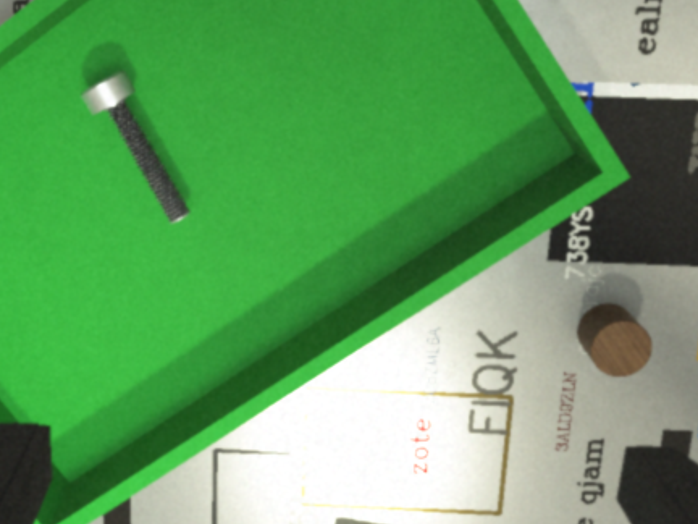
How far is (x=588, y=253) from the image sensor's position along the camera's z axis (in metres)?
0.396

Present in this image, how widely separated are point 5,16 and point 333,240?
154 millimetres

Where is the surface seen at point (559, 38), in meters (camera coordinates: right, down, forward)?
(0.079, -0.085, 0.371)

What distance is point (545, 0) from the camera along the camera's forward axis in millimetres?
367

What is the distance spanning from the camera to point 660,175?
0.388m

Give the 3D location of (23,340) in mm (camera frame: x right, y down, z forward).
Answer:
(-136, 33, 395)

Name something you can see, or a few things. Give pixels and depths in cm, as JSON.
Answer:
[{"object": "bolt", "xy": [136, 139], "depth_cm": 36.1}, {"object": "cylinder", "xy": [614, 340], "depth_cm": 38.4}, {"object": "tray", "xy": [280, 133], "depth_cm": 37.4}]

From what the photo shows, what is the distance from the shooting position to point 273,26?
36.3 centimetres

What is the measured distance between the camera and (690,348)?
1.342 feet

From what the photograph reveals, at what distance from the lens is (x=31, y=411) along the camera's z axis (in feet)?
1.326

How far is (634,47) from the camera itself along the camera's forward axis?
0.373 metres

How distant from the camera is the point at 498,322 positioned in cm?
40.3
